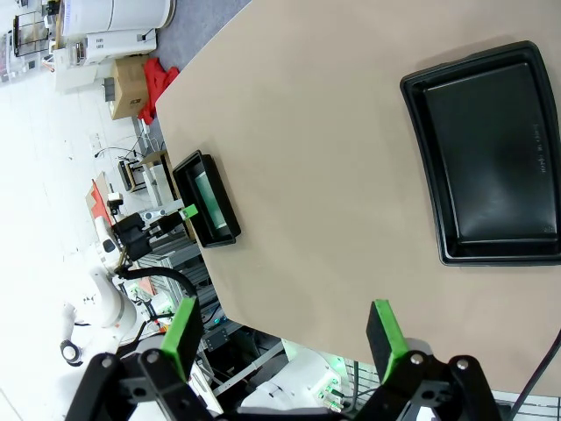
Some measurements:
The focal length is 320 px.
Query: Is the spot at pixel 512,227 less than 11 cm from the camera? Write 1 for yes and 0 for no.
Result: 0
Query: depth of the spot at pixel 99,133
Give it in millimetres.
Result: 2755 mm
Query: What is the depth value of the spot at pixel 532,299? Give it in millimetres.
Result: 247 mm
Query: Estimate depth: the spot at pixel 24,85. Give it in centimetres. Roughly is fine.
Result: 219 cm
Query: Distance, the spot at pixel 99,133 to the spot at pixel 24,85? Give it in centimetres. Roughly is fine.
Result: 106 cm
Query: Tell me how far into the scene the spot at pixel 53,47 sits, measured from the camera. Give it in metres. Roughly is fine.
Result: 1.98 m
